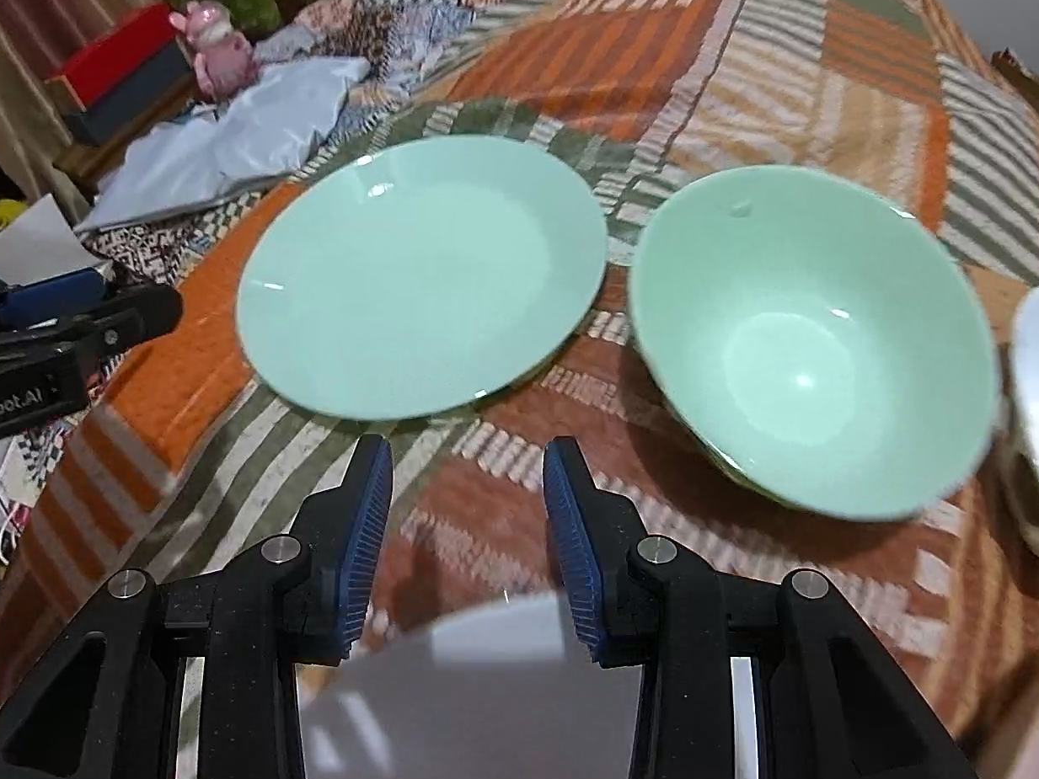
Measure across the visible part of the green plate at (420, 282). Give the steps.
True size ≈ 18.1 cm
Edge pixels: (242, 348), (601, 209)
Apparent size = √((601 - 242)² + (348 - 209)²) = 385 px
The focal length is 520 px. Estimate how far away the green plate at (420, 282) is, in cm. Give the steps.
Distance from the camera = focal length × true size / apparent size = 520 × 18.1 / 385 = 24.4 cm
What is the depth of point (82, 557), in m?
0.18
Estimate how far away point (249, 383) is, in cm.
23.1
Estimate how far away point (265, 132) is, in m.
0.61
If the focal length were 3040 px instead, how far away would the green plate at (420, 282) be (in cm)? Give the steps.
Distance from the camera = focal length × true size / apparent size = 3040 × 18.1 / 385 = 142.9 cm
